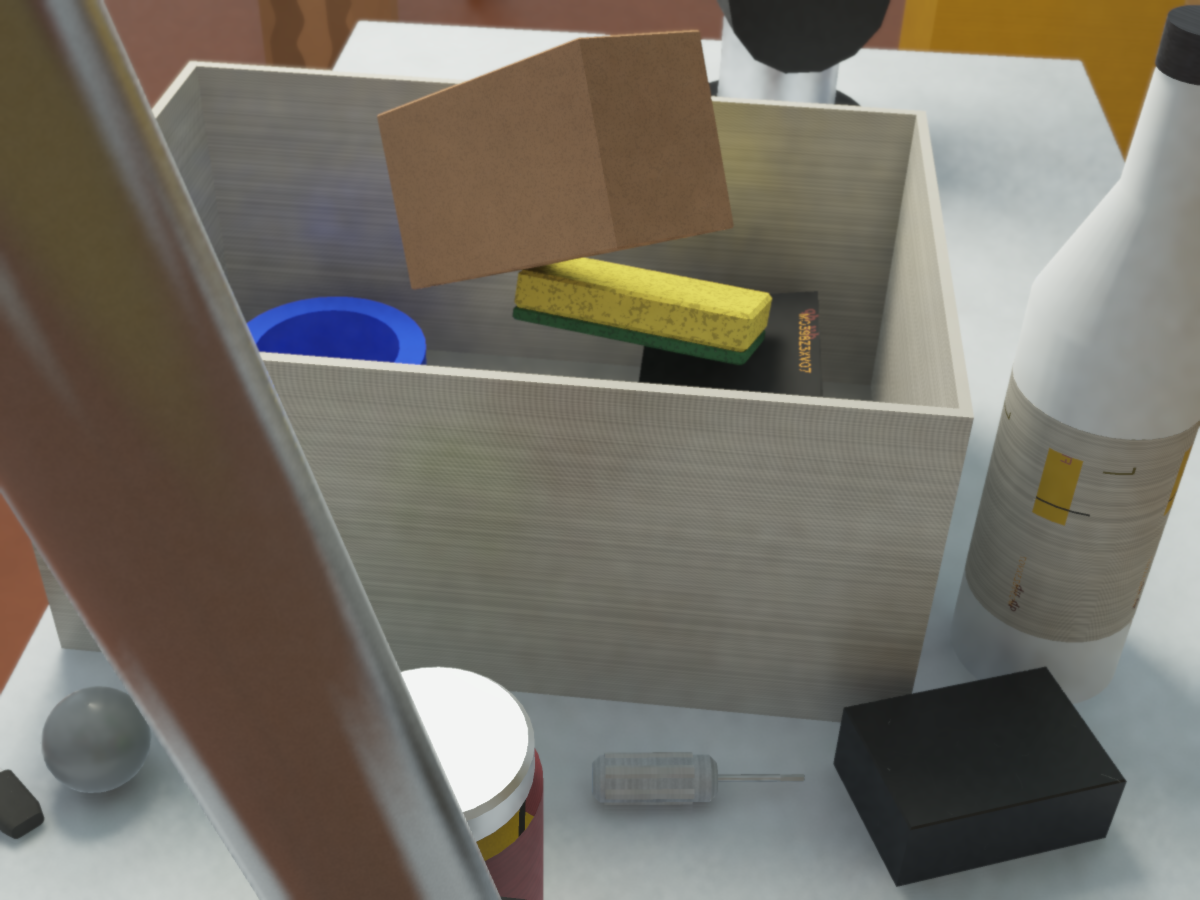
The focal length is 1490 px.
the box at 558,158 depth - 60.0 cm
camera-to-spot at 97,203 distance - 20.5 cm
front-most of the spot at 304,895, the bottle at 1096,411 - the spot at 304,895
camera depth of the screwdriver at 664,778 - 60.2 cm
